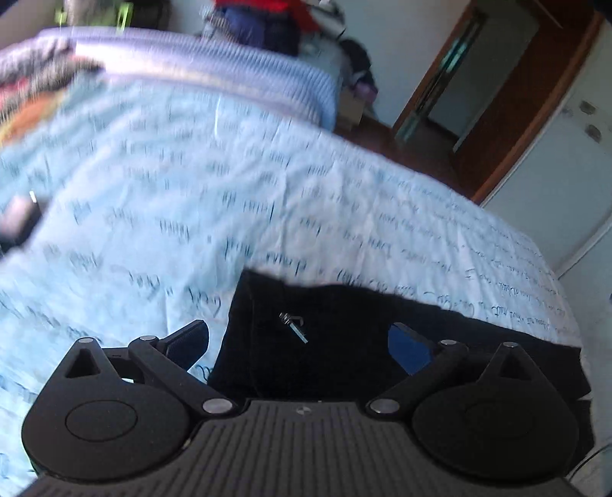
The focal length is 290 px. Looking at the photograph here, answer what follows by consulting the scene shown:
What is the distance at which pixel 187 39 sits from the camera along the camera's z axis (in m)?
0.695

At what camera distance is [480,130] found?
212.4cm

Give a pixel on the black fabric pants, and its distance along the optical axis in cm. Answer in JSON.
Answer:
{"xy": [344, 344], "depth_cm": 25.2}

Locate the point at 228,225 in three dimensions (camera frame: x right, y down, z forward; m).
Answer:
(-0.078, -0.033, 0.292)

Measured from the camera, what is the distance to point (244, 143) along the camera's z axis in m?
0.399

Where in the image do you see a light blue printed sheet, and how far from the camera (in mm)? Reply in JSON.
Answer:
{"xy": [268, 184], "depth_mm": 358}

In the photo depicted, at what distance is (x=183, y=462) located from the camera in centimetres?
4.0

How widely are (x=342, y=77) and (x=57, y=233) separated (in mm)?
1892

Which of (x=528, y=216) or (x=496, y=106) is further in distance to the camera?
(x=496, y=106)

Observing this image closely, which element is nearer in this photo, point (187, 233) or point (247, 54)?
point (187, 233)

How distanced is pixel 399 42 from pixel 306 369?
247.6 cm

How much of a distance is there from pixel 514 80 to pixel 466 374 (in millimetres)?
2875

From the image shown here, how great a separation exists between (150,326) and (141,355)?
0.140 meters

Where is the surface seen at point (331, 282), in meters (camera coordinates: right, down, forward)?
(0.030, 0.027, 0.297)

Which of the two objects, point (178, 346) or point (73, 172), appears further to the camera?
point (73, 172)

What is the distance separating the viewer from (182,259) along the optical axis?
0.807 ft

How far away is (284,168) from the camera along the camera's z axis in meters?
0.390

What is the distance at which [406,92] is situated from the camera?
206.1 centimetres

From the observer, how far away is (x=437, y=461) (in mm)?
40
